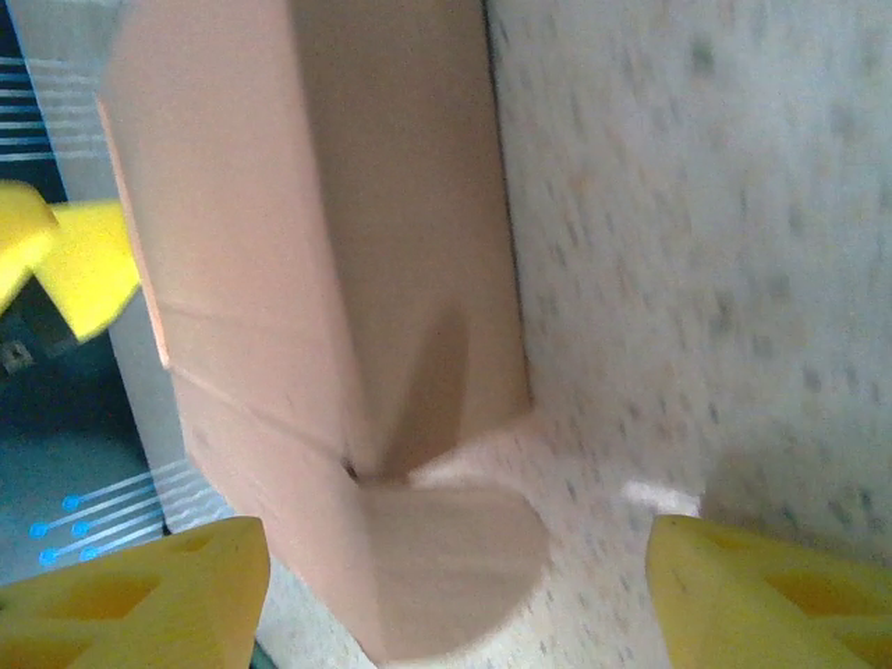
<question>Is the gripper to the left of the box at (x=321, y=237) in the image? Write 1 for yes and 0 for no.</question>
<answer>0</answer>
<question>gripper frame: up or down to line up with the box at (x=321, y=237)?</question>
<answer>up</answer>
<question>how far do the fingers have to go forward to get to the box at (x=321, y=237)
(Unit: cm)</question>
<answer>1.8</answer>
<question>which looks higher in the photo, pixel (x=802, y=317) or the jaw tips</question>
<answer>pixel (x=802, y=317)</answer>
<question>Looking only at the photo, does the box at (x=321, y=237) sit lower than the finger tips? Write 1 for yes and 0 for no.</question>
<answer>0</answer>
